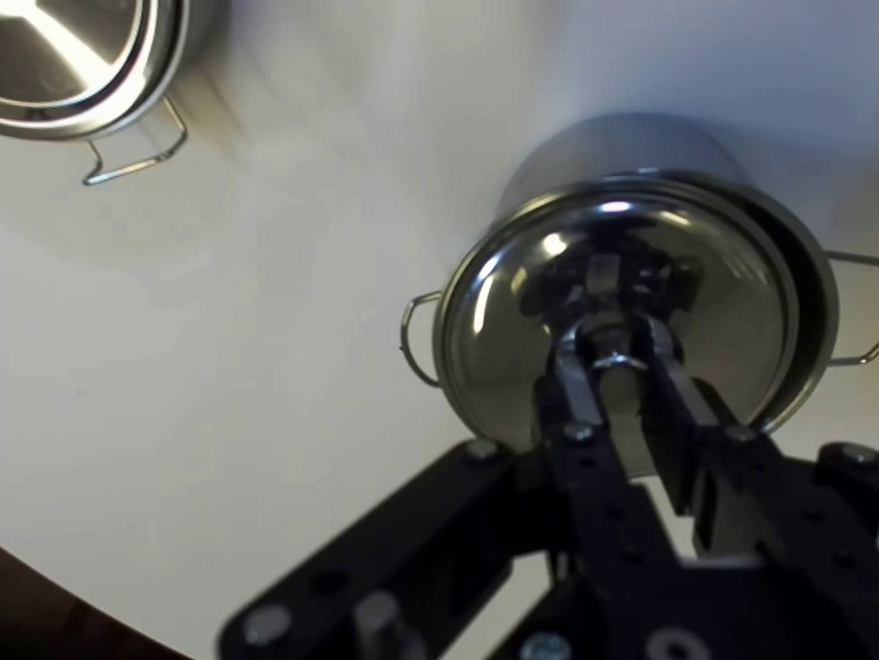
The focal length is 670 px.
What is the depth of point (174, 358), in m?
0.287
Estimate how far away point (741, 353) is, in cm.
17.9
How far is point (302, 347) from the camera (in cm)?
27.7
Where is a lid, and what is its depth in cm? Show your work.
Pixel: (641, 241)
Endpoints: (436, 328), (793, 285)
Span in the image = √((793 - 436)² + (328 - 285)²) = 360 px
Real span ≈ 9.2 cm
Depth = focal length · real span / span in the image = 670 · 9.2 / 360 = 17.1 cm
